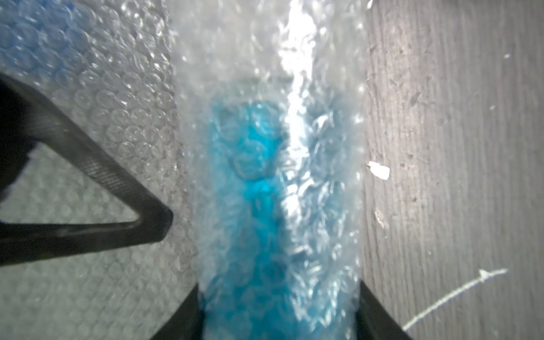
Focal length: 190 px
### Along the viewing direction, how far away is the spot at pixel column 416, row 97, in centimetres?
9.3 cm

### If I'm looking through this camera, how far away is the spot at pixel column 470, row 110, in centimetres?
9.0 cm

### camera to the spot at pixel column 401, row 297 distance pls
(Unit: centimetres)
9.9 cm

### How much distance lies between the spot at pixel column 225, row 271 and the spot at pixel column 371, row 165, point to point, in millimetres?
83 mm

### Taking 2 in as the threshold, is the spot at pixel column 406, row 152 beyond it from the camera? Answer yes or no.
yes

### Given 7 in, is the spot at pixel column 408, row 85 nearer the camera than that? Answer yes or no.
yes

